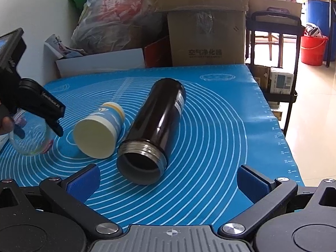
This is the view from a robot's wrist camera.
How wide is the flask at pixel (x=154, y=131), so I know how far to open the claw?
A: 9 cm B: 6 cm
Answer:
B: 6 cm
